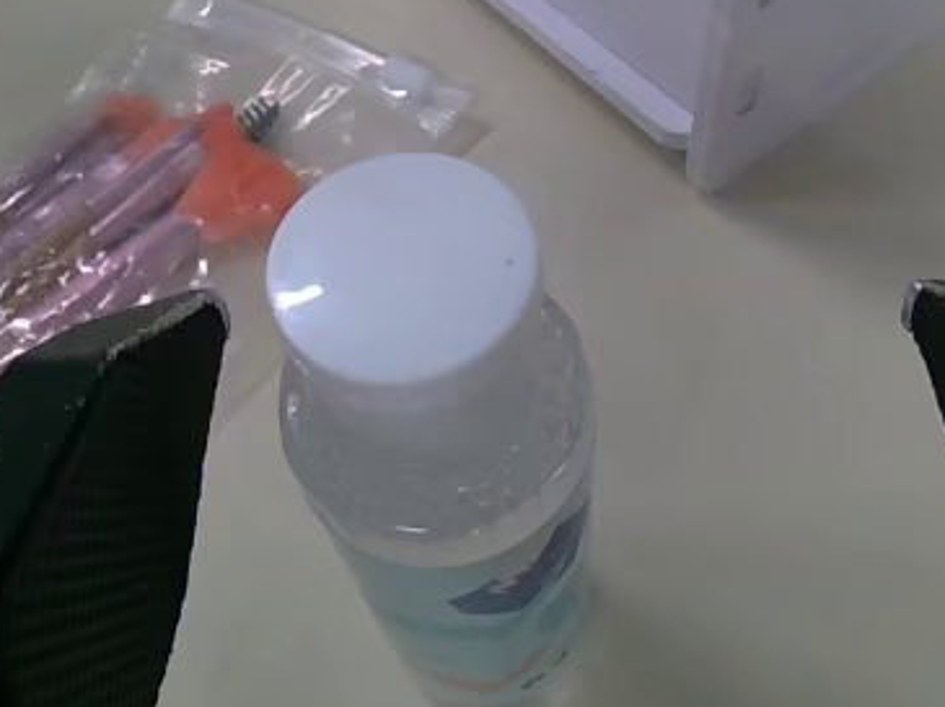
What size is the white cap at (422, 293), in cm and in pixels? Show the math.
Actual span ≈ 2.0 cm
Edges: (317, 188), (489, 361)
Span in pixels = √((489 - 317)² + (361 - 188)²) = 244 px
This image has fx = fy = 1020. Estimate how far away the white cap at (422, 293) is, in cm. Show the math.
Distance = focal length × actual span / span in pixels = 1020 × 2.0 / 244 = 8.4 cm
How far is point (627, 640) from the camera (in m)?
0.156
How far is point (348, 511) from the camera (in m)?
0.097
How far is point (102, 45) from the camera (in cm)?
24.6
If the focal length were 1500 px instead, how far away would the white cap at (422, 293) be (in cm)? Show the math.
Distance = focal length × actual span / span in pixels = 1500 × 2.0 / 244 = 12.3 cm
